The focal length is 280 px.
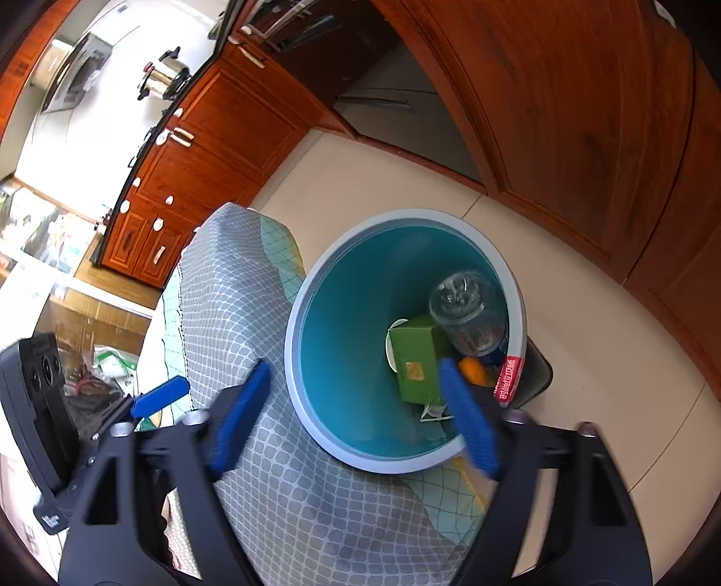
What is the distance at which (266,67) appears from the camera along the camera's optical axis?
67.2 cm

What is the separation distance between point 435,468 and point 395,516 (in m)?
0.082

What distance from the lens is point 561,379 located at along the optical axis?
42.7 cm

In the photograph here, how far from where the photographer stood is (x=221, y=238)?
1.378ft

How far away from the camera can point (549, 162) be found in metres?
0.296

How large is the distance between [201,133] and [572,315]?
1524mm

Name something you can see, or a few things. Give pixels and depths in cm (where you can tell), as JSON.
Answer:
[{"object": "clear plastic cup", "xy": [469, 316]}, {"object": "green box", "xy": [417, 361], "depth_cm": 29.5}, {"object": "grey checked cloth", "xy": [253, 316], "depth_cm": 30.0}, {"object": "red packet", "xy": [509, 379], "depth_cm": 15.1}]

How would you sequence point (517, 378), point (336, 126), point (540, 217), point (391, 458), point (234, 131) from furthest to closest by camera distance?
point (234, 131) > point (336, 126) > point (540, 217) > point (391, 458) > point (517, 378)

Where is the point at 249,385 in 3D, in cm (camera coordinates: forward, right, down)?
(9.1, -3.8, 3.4)

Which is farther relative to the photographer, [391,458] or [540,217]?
[540,217]

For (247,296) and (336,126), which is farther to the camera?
(336,126)

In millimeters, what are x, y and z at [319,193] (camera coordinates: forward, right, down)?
(1128, -158, -415)

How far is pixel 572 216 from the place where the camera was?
1.145 ft

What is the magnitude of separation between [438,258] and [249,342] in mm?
214

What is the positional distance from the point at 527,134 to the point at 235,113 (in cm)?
126.8

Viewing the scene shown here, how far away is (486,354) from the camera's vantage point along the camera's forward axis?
0.842ft

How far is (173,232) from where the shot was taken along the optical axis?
1218 millimetres

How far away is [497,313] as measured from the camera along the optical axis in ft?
0.756
